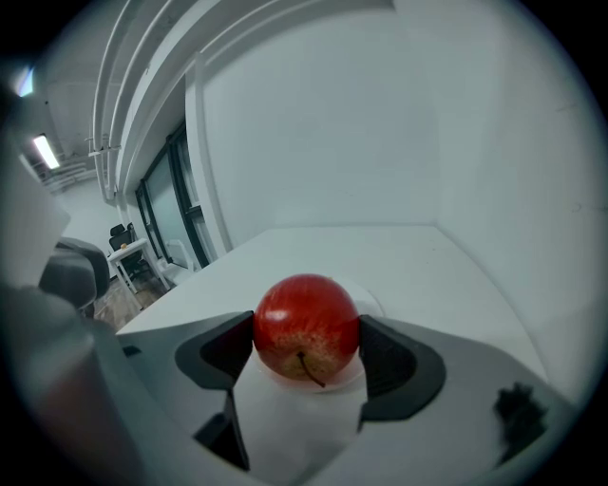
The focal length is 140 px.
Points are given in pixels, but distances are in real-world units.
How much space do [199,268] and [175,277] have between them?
26.14 inches

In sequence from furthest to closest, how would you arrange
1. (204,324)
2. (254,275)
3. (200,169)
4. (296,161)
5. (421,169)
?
1. (200,169)
2. (296,161)
3. (421,169)
4. (254,275)
5. (204,324)

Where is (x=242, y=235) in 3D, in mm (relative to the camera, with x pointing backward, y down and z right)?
(-718, -45, -334)

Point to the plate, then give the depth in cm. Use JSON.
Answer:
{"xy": [371, 303], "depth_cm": 17.6}

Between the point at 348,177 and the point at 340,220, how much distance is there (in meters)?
0.147

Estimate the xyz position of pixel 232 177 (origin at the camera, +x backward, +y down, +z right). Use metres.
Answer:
(-0.594, -0.312, -0.346)

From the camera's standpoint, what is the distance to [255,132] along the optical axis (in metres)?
0.466

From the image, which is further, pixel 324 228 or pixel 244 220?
pixel 244 220

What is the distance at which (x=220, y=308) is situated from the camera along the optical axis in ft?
0.678

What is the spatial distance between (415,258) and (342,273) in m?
0.156

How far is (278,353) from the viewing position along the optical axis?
0.066 metres

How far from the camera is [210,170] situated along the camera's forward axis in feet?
2.037

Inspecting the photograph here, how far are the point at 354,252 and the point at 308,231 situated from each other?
0.710ft

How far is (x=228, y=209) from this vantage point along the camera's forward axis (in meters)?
0.683

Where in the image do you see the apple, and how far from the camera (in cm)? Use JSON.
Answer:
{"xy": [306, 325], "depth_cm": 6.6}

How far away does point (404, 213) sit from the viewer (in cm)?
40.0

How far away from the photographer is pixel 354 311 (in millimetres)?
81

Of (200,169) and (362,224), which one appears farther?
(200,169)

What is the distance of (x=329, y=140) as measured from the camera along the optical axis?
39.5cm
